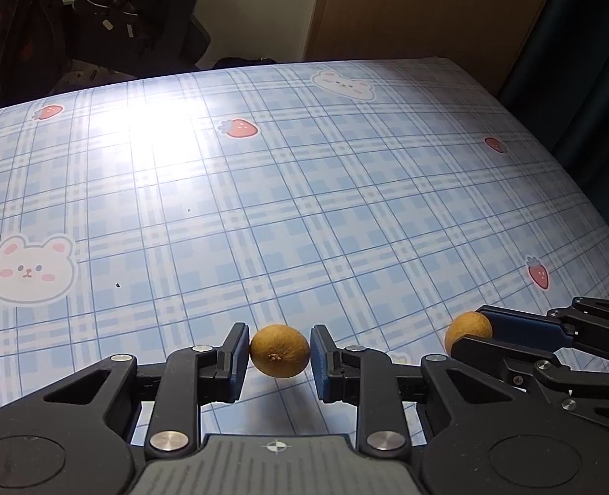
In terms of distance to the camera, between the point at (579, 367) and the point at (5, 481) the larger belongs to the point at (579, 367).
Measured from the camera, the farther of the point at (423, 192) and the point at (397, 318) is the point at (423, 192).
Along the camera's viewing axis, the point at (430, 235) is 259 mm out.
